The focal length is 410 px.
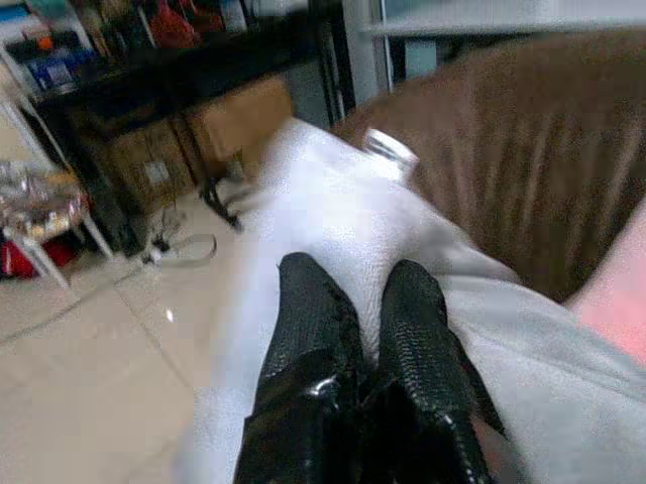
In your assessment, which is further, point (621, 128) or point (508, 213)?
point (508, 213)

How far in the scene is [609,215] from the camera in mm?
517

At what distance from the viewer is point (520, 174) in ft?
1.89

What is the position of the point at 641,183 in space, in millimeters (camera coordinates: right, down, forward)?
(383, -69, 489)

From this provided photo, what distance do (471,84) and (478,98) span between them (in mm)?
27

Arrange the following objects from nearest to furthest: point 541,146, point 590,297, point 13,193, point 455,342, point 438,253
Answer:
1. point 455,342
2. point 438,253
3. point 590,297
4. point 541,146
5. point 13,193

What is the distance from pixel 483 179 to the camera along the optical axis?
1.987ft

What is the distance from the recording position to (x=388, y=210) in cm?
9.1

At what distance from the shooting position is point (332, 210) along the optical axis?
0.10 metres

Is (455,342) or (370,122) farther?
(370,122)

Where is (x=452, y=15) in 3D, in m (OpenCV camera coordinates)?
(0.289, -0.502, 0.907)

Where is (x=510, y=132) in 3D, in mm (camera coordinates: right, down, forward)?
(265, -152, 577)

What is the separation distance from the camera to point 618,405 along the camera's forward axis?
0.277 ft

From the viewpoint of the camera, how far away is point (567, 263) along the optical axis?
564mm

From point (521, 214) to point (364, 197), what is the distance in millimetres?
563

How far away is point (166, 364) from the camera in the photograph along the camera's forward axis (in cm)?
117.5

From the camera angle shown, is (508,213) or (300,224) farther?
(508,213)

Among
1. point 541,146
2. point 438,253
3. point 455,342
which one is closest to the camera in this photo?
point 455,342

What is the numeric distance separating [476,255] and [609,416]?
0.07 metres

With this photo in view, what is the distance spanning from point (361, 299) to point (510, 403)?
0.139 ft

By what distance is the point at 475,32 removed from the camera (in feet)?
2.49

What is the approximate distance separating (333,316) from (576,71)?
61.9 cm

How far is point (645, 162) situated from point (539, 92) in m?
0.16
